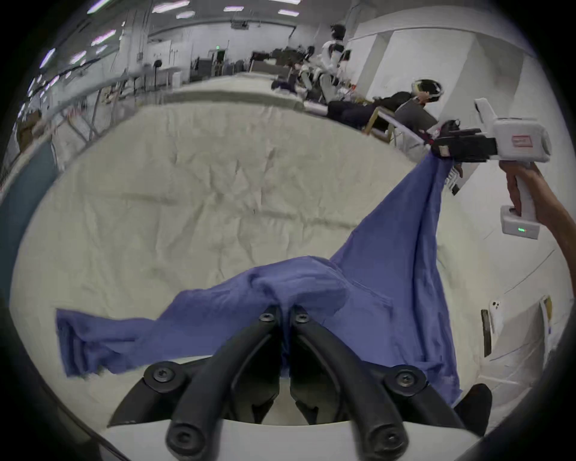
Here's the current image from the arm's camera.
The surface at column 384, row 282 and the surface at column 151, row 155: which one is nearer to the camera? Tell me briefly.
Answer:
The surface at column 384, row 282 is closer.
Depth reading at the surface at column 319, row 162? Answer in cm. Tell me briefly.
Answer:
Approximately 42.1 centimetres.
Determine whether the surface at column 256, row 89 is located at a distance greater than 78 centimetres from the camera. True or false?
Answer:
True
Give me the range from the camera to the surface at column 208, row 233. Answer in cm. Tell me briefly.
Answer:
22.4 centimetres or so.
